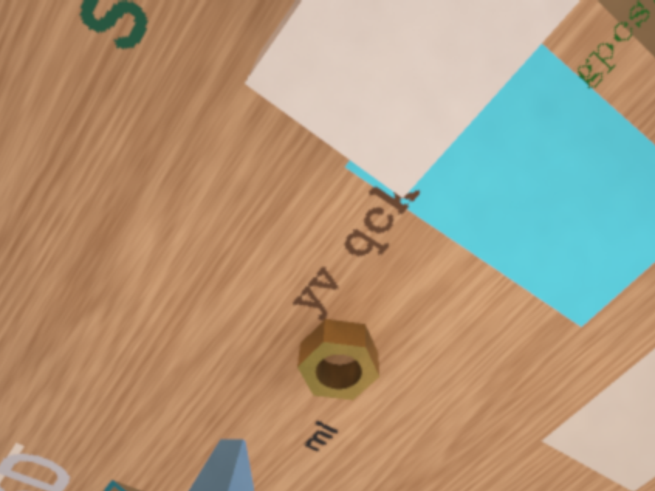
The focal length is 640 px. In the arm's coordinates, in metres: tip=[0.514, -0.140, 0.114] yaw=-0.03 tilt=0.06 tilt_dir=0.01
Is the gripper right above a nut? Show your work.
Nut: pixel (338, 374)
Spot straight below the gripper: (410, 158)
Gap right in the image ≈ -0.025 m
Gap up in the image ≈ -0.084 m
Image right, in the arm's axes = (cos(yaw), sin(yaw)) = (cos(-0.03), sin(-0.03)) = (1.000, -0.030)
Image up, in the arm's axes = (-sin(yaw), cos(yaw)) = (0.030, 1.000)
Move = gap right × image right + gap up × image up = -0.025 × (1.000, -0.030) + (-0.084) × (0.030, 1.000) = (-0.028, -0.083) m
Goal = tip + move = (0.514, -0.140) + (-0.028, -0.083) = (0.486, -0.223) m
Distance to move = √((-0.028)² + (-0.083)²) = 0.088 m
Lined up (within 0.02 m)? 0.088 ≥ 0.02, so no
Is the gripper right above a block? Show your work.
Block: pixel (397, 73)
Spot straight below the gripper: (410, 158)
Gap right in the image ≈ -0.006 m
Gap up in the image ≈ 0.035 m
Image right, in the arm's axes = (cos(yaw), sin(yaw)) = (cos(-0.03), sin(-0.03)) = (1.000, -0.030)
Image up, in the arm's axes = (-sin(yaw), cos(yaw)) = (0.030, 1.000)
Move = gap right × image right + gap up × image up = -0.006 × (1.000, -0.030) + 0.035 × (0.030, 1.000) = (-0.005, 0.035) m
Goal = tip + move = (0.514, -0.140) + (-0.005, 0.035) = (0.509, -0.105) m
Distance to move = √((-0.005)² + 0.035²) = 0.035 m
Lined up (within 0.02 m)? 0.035 ≥ 0.02, so no
